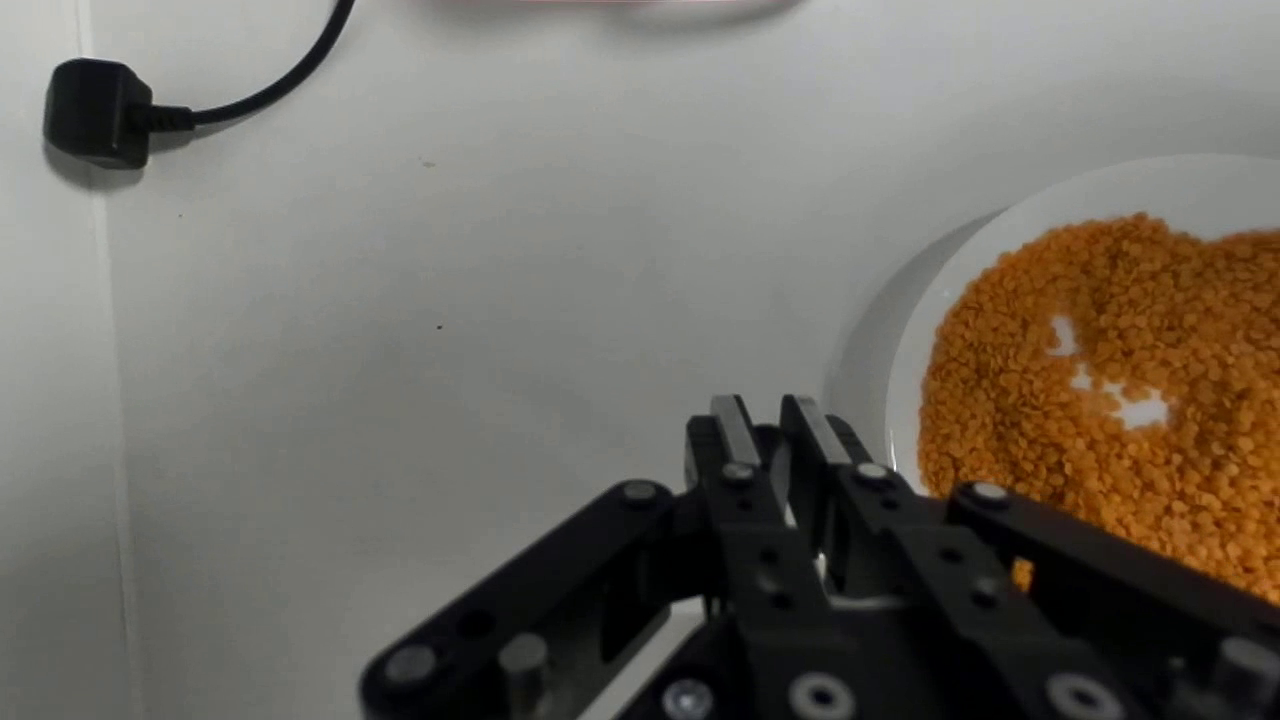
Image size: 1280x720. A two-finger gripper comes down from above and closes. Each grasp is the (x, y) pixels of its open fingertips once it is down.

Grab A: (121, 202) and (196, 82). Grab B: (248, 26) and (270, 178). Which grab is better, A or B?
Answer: A

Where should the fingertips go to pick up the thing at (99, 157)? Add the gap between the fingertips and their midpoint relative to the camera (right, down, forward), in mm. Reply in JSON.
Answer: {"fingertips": [[134, 51], [144, 206]], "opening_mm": 88, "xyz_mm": [-261, -122, 376]}

